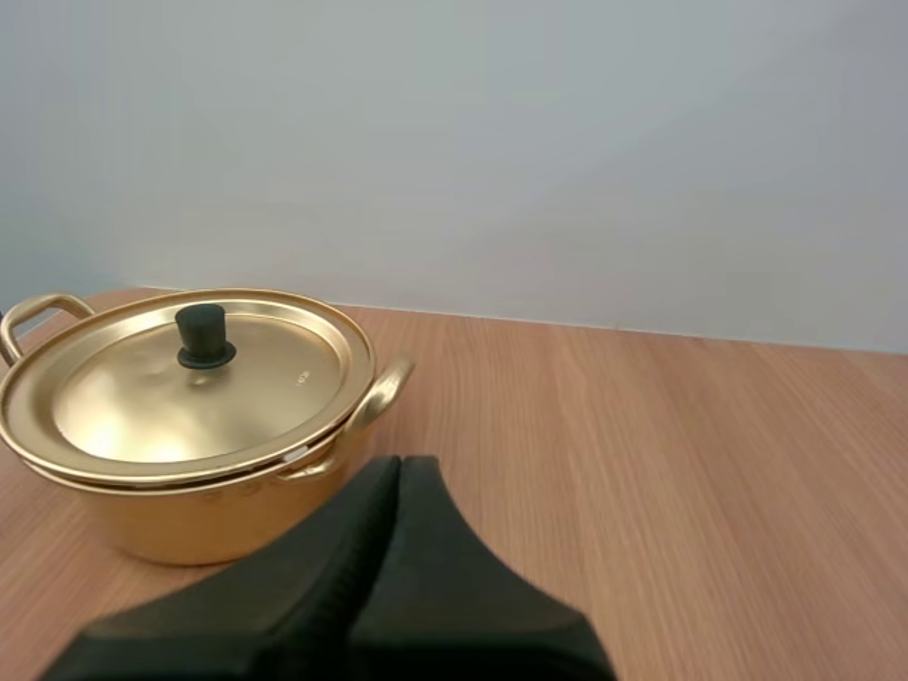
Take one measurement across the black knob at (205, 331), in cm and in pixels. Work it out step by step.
Physical span ~ 3.1 cm
Opposite edges: (205, 303), (207, 367)
Span in the image = sqrt((207 - 205)**2 + (367 - 303)**2) = 64 px
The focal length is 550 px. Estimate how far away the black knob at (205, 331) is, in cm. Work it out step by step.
Depth = focal length * physical span / span in the image = 550 * 3.1 / 64 = 26.6 cm
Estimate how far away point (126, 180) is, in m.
0.460
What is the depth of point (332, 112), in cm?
42.4
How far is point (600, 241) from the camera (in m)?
0.466
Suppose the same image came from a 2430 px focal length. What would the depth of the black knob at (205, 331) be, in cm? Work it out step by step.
Depth = focal length * physical span / span in the image = 2430 * 3.1 / 64 = 117.7 cm
